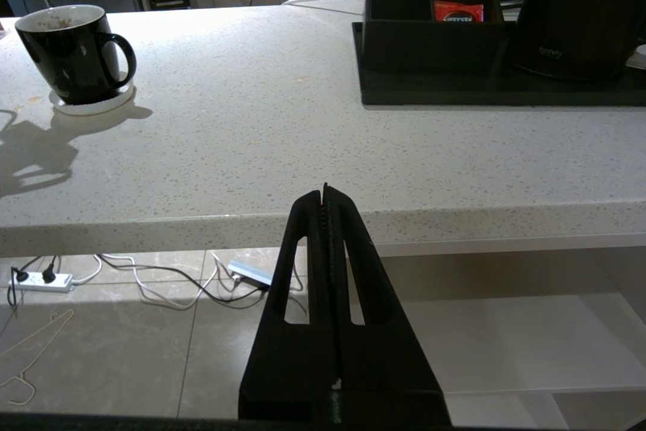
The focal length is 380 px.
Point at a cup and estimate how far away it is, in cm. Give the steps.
Pixel: (71, 54)
Edge pixels: (42, 76), (121, 36)
Size in pixels = sqrt((121 - 42)^2 + (76 - 36)^2) = 89 px
Physical size: about 10.0 cm
Depth = focal length * physical size / size in pixels = 380 * 10.0 / 89 = 42.7 cm
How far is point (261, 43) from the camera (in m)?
0.58
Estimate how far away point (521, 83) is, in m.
0.43
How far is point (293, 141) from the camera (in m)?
0.39
